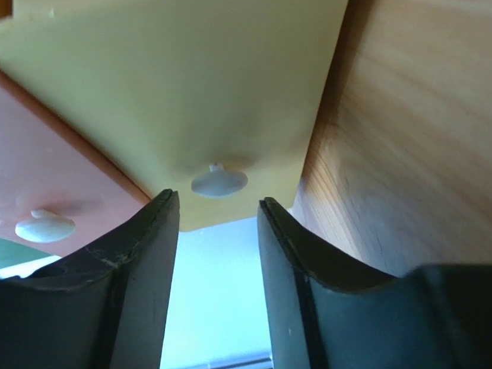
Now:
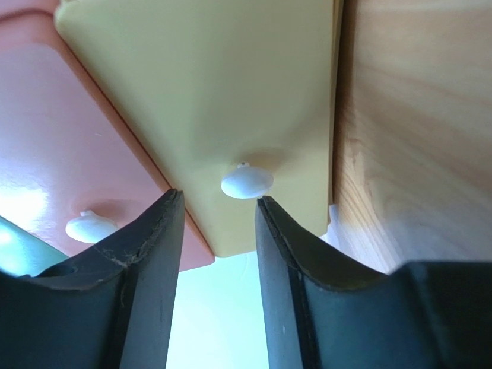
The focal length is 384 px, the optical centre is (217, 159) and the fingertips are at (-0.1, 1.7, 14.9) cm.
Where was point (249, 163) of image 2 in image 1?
[222, 165]
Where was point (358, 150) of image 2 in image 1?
[337, 136]
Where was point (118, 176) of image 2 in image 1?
[74, 180]
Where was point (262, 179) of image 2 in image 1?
[237, 182]
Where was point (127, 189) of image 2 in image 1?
[84, 191]
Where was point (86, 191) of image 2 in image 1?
[37, 195]
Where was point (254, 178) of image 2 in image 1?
[230, 182]
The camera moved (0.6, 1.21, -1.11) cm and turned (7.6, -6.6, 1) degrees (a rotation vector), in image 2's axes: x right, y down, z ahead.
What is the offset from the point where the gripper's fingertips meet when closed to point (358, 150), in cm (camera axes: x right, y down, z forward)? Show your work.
In image 1: (337, 136)
Lens distortion: small
Corrected for the turn = (337, 136) rotated by (-7.6, 6.6, -1) degrees = (388, 185)
Parallax in y = 185 - 150 = 35 px
Pixels from centre = 185 - 159 = 26 px
Depth = (focal length × move down - pixels from centre × move ahead) / parallax = (384 × 1.21 - 26 × (-1.11)) / 35 = (464.64 - (-28.86)) / 35 = 493.5 / 35 = 14.1 cm
Right of the camera = (x - centre x) × depth / focal length = (358 - 217) × 14.1 / 384 = 5.2 cm
Down from the camera = (y - centre y) × depth / focal length = (150 - 159) × 14.1 / 384 = -0.3 cm
From the fingertips = (right, down, depth) - fingertips = (5.2, -0.3, 14.1) - (-0.1, 1.7, 14.9) = (5.3, -2.0, -0.8) cm
Between the fingers? no
